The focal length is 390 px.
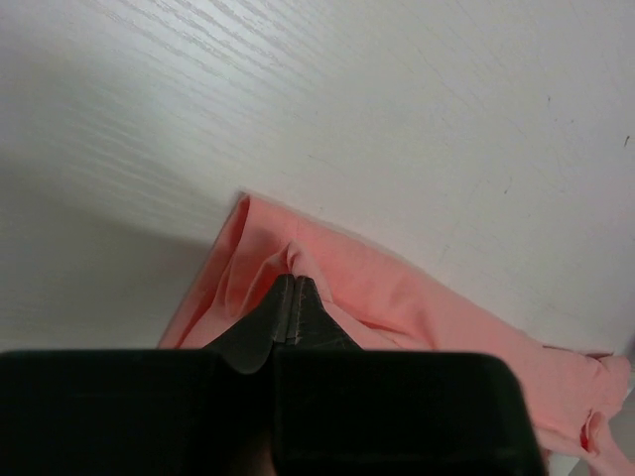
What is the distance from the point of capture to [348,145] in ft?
0.59

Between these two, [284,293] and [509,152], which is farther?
[509,152]

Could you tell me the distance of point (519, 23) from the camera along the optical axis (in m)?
0.20

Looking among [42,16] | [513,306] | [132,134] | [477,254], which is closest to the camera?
[42,16]

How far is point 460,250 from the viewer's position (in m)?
0.26

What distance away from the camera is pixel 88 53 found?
11.9cm

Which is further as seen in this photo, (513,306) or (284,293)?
(513,306)

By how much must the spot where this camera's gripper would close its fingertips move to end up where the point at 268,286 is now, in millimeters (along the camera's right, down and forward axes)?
(-13, 3, 24)

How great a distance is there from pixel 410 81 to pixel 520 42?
75 millimetres

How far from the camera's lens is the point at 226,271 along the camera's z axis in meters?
0.17

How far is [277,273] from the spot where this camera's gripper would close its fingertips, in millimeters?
26

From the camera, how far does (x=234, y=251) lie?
16.9 cm

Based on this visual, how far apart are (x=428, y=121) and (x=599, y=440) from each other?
1.873 ft

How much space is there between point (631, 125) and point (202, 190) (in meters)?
0.33

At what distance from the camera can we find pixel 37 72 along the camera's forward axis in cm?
11.5

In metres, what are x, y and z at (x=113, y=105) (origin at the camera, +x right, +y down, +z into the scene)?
(-0.065, -0.045, 0.128)

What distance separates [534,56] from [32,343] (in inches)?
10.94

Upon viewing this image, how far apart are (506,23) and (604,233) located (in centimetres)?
25.8

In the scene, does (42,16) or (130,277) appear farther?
(130,277)

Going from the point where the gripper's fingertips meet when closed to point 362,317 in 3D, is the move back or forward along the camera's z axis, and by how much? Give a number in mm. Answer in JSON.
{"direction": "forward", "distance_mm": 72}

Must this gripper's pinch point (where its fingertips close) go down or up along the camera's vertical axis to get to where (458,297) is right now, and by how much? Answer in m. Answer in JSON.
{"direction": "down", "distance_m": 0.024}

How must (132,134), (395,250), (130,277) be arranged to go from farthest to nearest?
(395,250) > (130,277) > (132,134)

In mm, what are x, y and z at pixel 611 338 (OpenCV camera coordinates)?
(397, 127, 506)

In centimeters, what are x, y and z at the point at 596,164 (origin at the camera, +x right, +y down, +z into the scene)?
(21.9, -5.9, 29.4)

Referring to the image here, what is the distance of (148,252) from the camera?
15.5 cm

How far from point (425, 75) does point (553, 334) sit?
1.119 ft

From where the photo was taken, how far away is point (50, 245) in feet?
0.45
